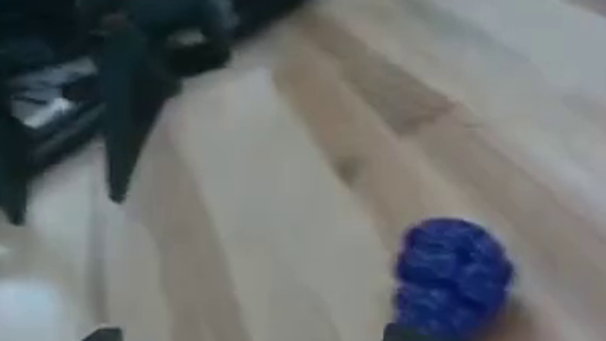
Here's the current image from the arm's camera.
Need the camera-distance difference: pixel (386, 233) minus pixel (408, 309). 90 millimetres
From where this photo was taken, how far away is pixel (424, 275)? 275 millimetres
Let me know the depth of the grapes @ (454, 275). 269 millimetres
I need to know which is nearer the camera, pixel (520, 237) or pixel (279, 235). pixel (520, 237)
